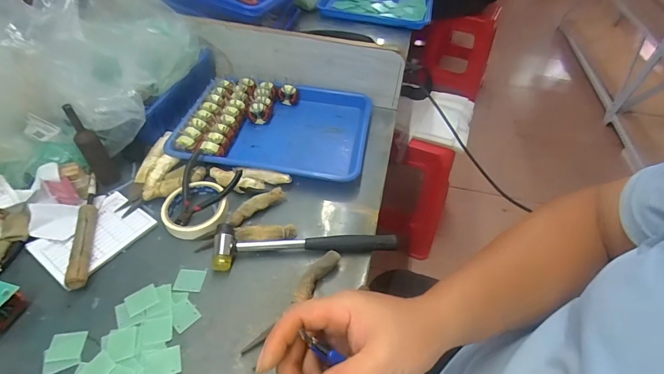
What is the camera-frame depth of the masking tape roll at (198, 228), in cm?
51.7
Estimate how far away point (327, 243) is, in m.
0.470
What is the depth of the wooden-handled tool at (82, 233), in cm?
48.3
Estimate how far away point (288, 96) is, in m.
0.698
